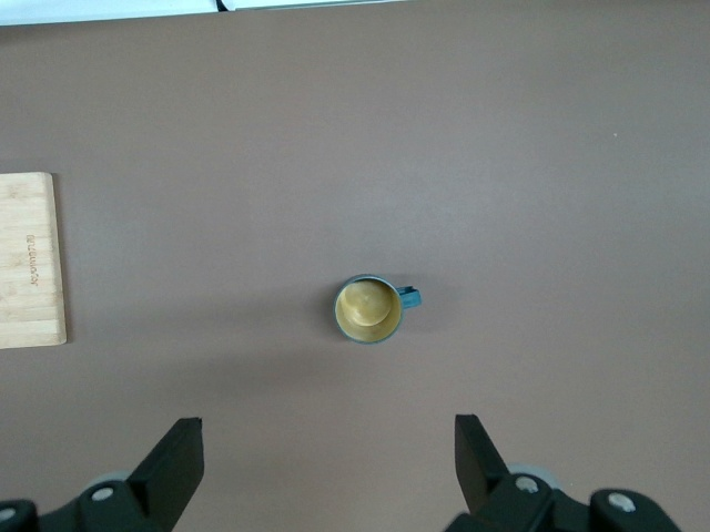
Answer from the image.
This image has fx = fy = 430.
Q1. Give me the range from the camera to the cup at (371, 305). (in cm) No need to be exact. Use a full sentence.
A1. The z-distance from the camera to the cup at (371, 305) is 60cm.

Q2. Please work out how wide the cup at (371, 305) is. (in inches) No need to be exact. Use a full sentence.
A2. A grasp on the cup at (371, 305) requires a jaw opening of about 4in.

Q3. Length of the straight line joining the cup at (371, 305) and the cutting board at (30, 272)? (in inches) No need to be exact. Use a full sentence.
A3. The segment joining the cup at (371, 305) and the cutting board at (30, 272) has a length of 18in.

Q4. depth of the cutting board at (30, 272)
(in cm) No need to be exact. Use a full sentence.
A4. The cutting board at (30, 272) sits 58cm from the camera.

